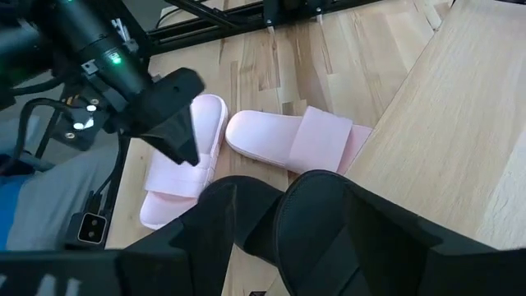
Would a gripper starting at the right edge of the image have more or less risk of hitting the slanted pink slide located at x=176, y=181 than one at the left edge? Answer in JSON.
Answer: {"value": "less"}
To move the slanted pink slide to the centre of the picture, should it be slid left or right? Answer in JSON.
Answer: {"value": "right"}
